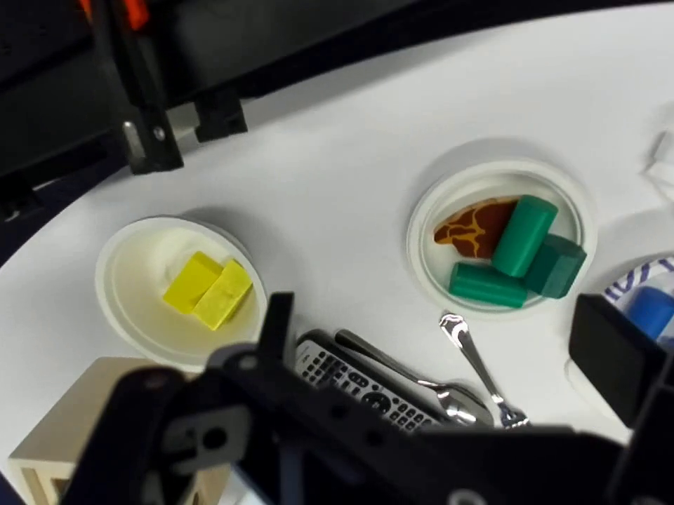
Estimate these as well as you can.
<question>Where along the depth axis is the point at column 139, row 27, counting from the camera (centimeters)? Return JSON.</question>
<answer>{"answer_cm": 25.2}</answer>
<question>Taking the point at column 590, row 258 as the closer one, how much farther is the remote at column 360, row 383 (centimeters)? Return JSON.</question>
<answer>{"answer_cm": 6.9}</answer>
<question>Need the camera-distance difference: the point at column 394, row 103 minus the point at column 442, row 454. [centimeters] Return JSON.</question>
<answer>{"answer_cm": 32.5}</answer>
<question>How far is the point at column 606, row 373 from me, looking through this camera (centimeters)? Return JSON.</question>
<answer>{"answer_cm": 14.0}</answer>
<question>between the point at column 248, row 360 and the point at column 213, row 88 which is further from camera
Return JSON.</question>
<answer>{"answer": "point at column 213, row 88"}</answer>
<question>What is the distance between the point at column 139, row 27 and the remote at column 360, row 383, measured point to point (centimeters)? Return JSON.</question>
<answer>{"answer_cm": 35.5}</answer>
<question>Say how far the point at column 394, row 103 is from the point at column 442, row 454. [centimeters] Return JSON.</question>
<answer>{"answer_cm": 35.8}</answer>
